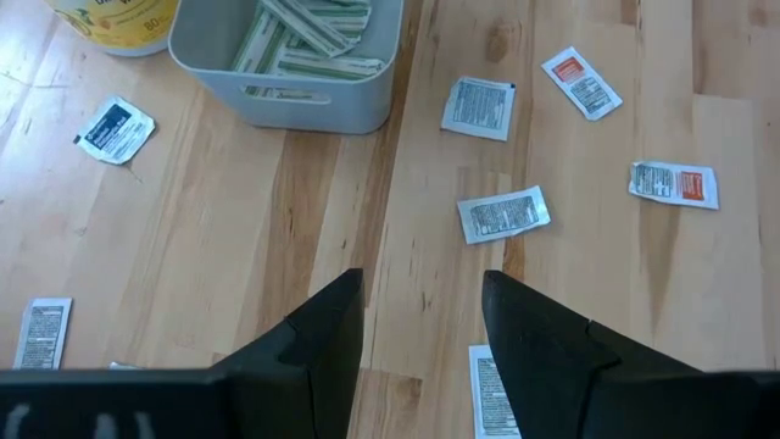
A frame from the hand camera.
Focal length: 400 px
Question: how much do we shift the wrist sideways to center the fingers on the small white packet seen at 569,71
Answer: 13.0 centimetres right

Question: The small white packet seen at 569,71: how far in front of the fingers, along the direction the hand points?
Answer: 23.8 centimetres

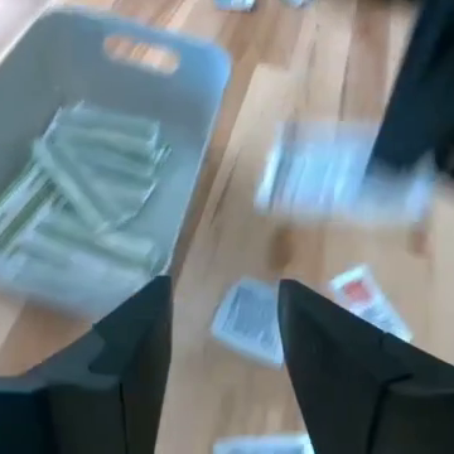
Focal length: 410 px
Question: how much do we shift the wrist sideways to center the fingers on the white packet seen at 245,328
Answer: 2.2 centimetres right

Question: The white packet seen at 245,328: how far in front of the fingers, along the direction the hand points?
Answer: 13.7 centimetres

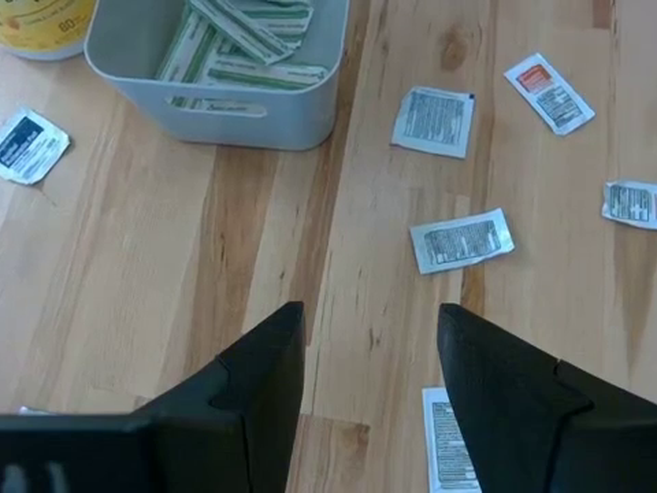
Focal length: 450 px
Question: how much do we shift the wrist sideways to center the fingers on the small white packet seen at 535,80
Answer: 13.0 centimetres right

Question: The small white packet seen at 535,80: how far in front of the fingers, along the direction the hand points?
Answer: 23.9 centimetres

